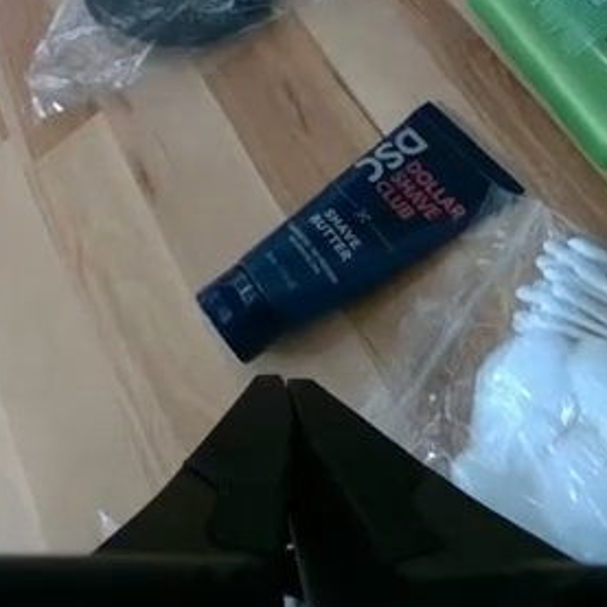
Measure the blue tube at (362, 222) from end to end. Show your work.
Physical size ≈ 10.0 cm
Edge pixels: (213, 322), (476, 147)
Size in pixels = √((476 - 213)² + (322 - 147)²) = 316 px
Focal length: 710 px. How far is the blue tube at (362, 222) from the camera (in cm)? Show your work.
Depth = focal length × physical size / size in pixels = 710 × 10.0 / 316 = 22.5 cm
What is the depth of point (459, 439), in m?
0.20
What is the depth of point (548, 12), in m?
0.20
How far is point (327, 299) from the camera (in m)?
0.22
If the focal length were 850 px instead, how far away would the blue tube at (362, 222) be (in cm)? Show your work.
Depth = focal length × physical size / size in pixels = 850 × 10.0 / 316 = 26.9 cm
